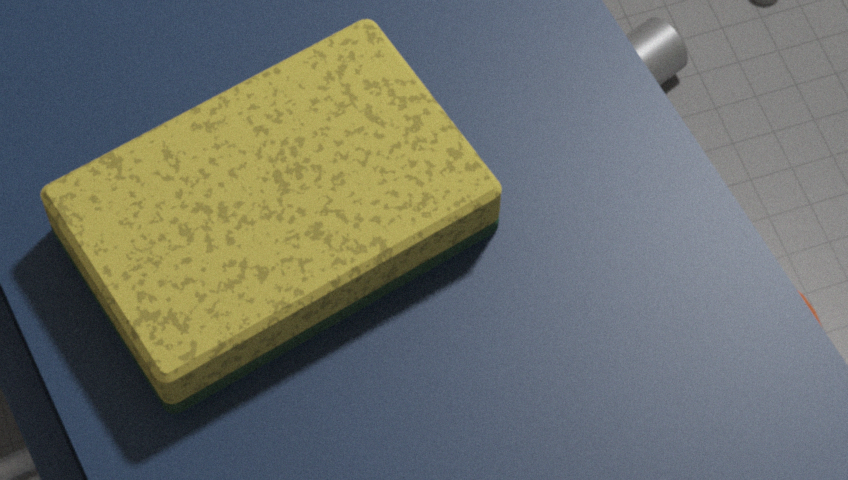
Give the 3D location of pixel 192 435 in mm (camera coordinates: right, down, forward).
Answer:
(-66, 55, 536)

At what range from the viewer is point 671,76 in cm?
102.7

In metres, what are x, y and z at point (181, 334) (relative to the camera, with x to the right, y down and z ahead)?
(-0.067, 0.026, 0.524)

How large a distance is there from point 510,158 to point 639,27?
46.1cm

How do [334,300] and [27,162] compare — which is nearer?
[334,300]

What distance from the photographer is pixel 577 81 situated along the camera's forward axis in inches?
23.40

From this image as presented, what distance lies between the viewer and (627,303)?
0.557 metres

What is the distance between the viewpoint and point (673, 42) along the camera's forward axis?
1015mm

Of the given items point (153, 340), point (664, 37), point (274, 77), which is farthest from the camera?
point (664, 37)

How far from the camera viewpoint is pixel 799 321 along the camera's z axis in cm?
55.4

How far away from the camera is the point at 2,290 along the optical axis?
577mm

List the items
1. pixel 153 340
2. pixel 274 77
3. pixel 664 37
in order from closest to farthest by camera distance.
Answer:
pixel 153 340 < pixel 274 77 < pixel 664 37

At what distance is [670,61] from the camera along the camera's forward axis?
101.6cm

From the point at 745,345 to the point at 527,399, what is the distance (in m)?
0.066

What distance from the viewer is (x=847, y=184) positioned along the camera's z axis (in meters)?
1.009

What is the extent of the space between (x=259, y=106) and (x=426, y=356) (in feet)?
0.292

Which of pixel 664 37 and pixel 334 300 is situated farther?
pixel 664 37

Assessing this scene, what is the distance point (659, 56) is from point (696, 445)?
0.504 meters

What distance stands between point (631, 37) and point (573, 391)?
503mm

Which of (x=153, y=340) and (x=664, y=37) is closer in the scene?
(x=153, y=340)

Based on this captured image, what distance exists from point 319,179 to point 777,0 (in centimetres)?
57.9

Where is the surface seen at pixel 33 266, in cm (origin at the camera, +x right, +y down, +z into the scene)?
(-11.6, 0.8, 56.1)

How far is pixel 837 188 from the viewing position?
3.308 feet
